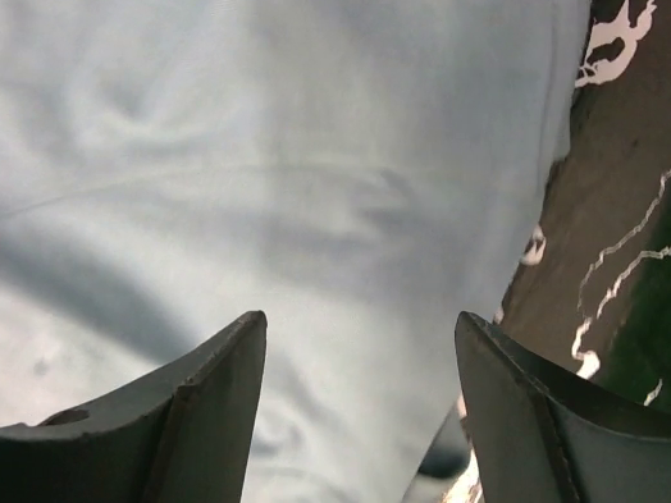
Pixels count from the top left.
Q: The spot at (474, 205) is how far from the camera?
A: That's 18.2 centimeters.
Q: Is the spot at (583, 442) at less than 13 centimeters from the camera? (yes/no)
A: Yes
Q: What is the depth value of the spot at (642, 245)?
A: Its depth is about 17.8 centimeters.
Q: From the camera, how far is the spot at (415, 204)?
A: Its depth is about 18.6 centimeters.
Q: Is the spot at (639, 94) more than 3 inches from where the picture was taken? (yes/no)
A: Yes
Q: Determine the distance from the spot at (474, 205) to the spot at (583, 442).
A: Roughly 12.8 centimeters in a straight line.
